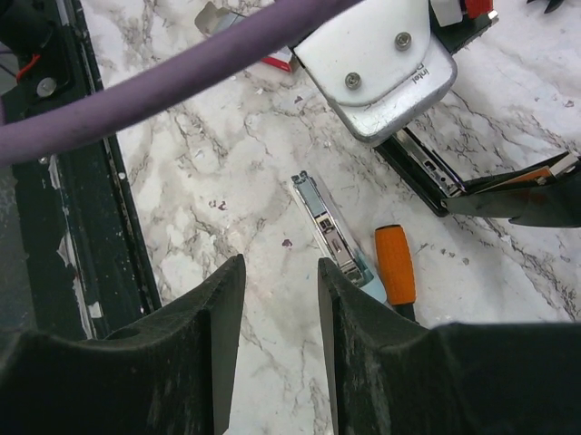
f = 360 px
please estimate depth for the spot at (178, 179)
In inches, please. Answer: Maybe 15.0 in.
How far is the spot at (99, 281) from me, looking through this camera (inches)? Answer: 14.7 in from the camera.
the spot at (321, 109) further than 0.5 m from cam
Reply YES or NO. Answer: NO
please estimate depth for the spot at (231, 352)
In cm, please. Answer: Looks like 12.1 cm.
